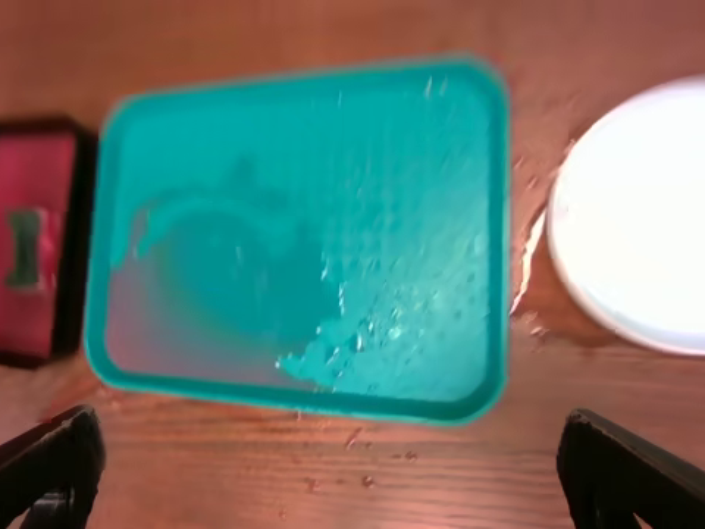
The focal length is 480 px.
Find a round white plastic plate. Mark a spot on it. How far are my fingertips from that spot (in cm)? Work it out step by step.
Where the fingertips would meet: pixel (328, 437), depth: about 9.5 cm
Round white plastic plate: pixel (686, 221), depth: about 33.9 cm
Forward = object depth - fingertip depth = 33.9 - 9.5 = 24.4 cm
Right of the fingertips: about 25.7 cm
Down from the fingertips: about -6.5 cm
Total distance = sqrt(forward^2 + right^2 + down^2) = sqrt(24.4^2 + 25.7^2 + (-6.5)^2) = 36.0 cm
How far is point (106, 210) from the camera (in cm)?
50.8
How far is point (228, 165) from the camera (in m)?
0.472
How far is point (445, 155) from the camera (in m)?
0.404
